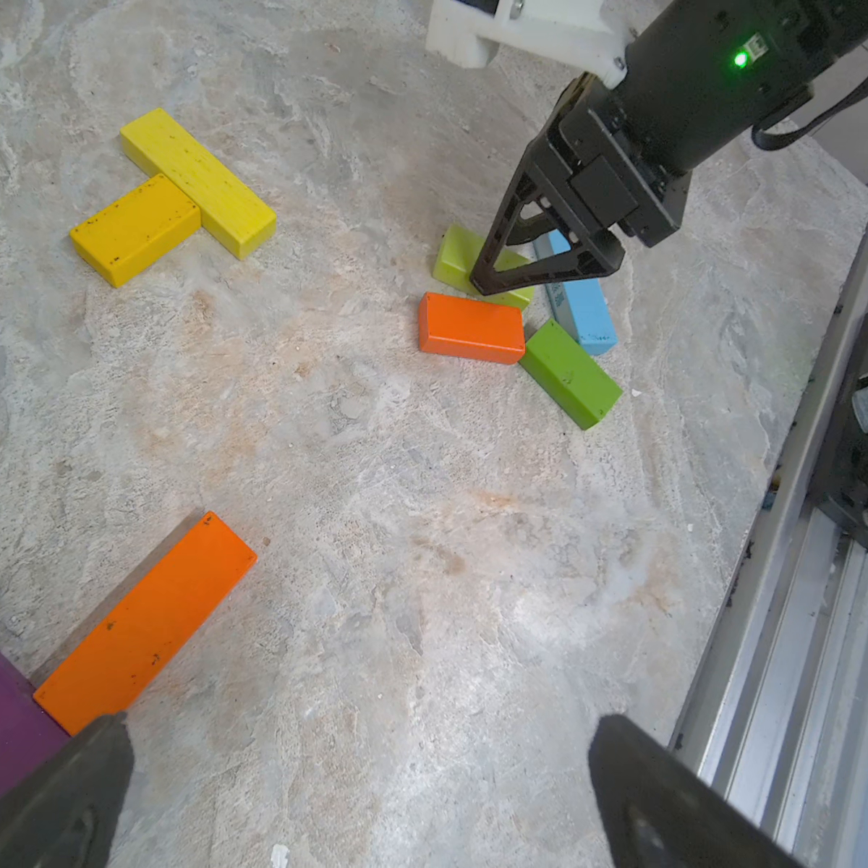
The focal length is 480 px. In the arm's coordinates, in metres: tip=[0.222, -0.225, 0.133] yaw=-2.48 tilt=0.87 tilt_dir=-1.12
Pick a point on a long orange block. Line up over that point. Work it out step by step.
Long orange block: at (147, 624)
Where the gripper would land: (296, 695)
Gap right in the picture ≈ -0.060 m
Gap up in the picture ≈ 0.025 m
Picture right, in the arm's axes = (cos(yaw), sin(yaw)) = (cos(-2.48), sin(-2.48)) = (-0.789, -0.614)
Picture up, in the arm's axes = (-sin(yaw), cos(yaw)) = (0.614, -0.789)
Move = gap right * picture right + gap up * picture up = -0.060 * (-0.789, -0.614) + 0.025 * (0.614, -0.789) = (0.063, 0.017) m
Target = tip + move = (0.222, -0.225) + (0.063, 0.017) = (0.285, -0.208) m
Distance to move = sqrt(0.063^2 + 0.017^2) = 0.065 m
Lined up already (within 0.02 m)? 0.065 >= 0.02, so no
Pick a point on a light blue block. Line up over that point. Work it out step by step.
Light blue block: at (584, 309)
Where the gripper would land: (296, 695)
Gap right in the picture ≈ 0.164 m
Gap up in the picture ≈ 0.198 m
Picture right, in the arm's axes = (cos(yaw), sin(yaw)) = (cos(-2.48), sin(-2.48)) = (-0.789, -0.614)
Picture up, in the arm's axes = (-sin(yaw), cos(yaw)) = (0.614, -0.789)
Move = gap right * picture right + gap up * picture up = 0.164 * (-0.789, -0.614) + 0.198 * (0.614, -0.789) = (-0.008, -0.257) m
Target = tip + move = (0.222, -0.225) + (-0.008, -0.257) = (0.214, -0.482) m
Distance to move = sqrt((-0.008)^2 + (-0.257)^2) = 0.257 m
Lined up already (within 0.02 m)? 0.257 >= 0.02, so no
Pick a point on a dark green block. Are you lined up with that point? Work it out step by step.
Dark green block: at (572, 372)
Where the gripper would land: (296, 695)
Gap right in the picture ≈ 0.149 m
Gap up in the picture ≈ 0.155 m
Picture right, in the arm's axes = (cos(yaw), sin(yaw)) = (cos(-2.48), sin(-2.48)) = (-0.789, -0.614)
Picture up, in the arm's axes = (-sin(yaw), cos(yaw)) = (0.614, -0.789)
Move = gap right * picture right + gap up * picture up = 0.149 * (-0.789, -0.614) + 0.155 * (0.614, -0.789) = (-0.022, -0.214) m
Target = tip + move = (0.222, -0.225) + (-0.022, -0.214) = (0.200, -0.439) m
Distance to move = sqrt((-0.022)^2 + (-0.214)^2) = 0.215 m
Lined up (within 0.02 m)? 0.215 >= 0.02, so no
